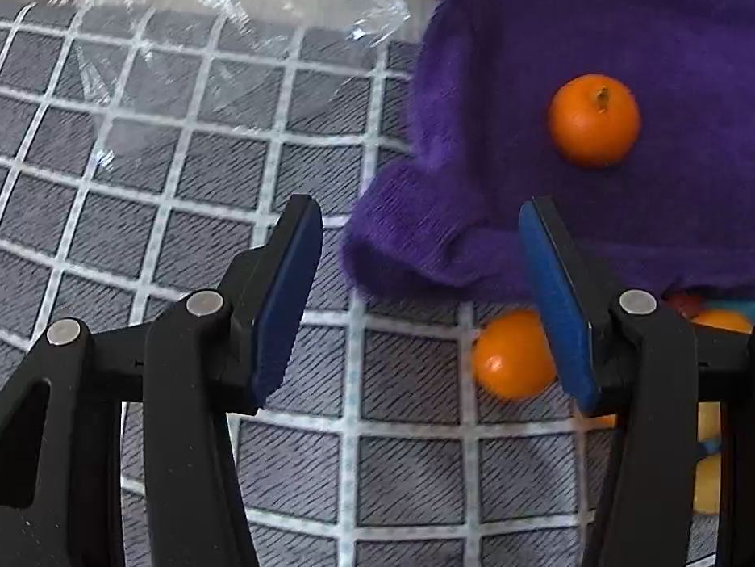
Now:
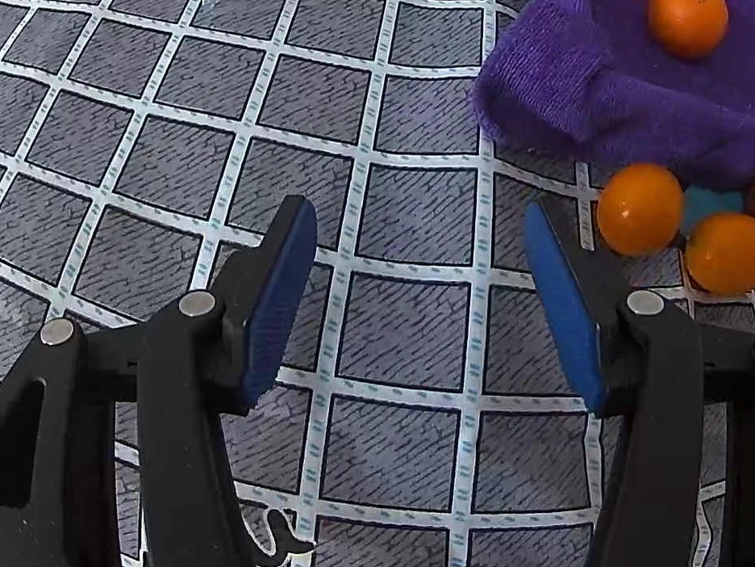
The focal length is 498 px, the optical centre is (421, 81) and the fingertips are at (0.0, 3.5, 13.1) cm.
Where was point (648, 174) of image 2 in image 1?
[520, 326]
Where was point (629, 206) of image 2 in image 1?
[500, 358]
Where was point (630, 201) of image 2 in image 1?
[501, 353]
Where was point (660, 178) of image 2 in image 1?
[530, 331]
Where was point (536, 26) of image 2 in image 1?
[388, 195]
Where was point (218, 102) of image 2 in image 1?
[120, 260]
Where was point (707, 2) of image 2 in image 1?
[611, 110]
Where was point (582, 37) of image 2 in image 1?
[441, 199]
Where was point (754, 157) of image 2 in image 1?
[656, 284]
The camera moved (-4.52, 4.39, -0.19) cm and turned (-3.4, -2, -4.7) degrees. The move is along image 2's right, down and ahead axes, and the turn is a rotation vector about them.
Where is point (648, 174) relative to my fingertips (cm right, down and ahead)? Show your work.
Same point in image 1: (520, 326)
Lens distortion: too large to triangulate
Depth ≈ 15.4 cm
Right of the camera ≈ 7.7 cm
Down from the camera ≈ 3.2 cm
From the fingertips = (right, down, depth) − fingertips = (7.7, 3.2, 15.4) − (0.0, 3.5, 13.1) = (7.7, -0.3, 2.3) cm
Is that point where the fingertips would close? no
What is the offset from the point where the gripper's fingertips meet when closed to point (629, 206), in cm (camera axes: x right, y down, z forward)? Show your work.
Same point in image 1: (500, 358)
Lens distortion: too large to triangulate
Depth ≈ 14.9 cm
Right of the camera ≈ 6.8 cm
Down from the camera ≈ 4.1 cm
From the fingertips = (right, down, depth) − fingertips = (6.8, 4.1, 14.9) − (0.0, 3.5, 13.1) = (6.8, 0.6, 1.8) cm
Is that point where the fingertips would close? no
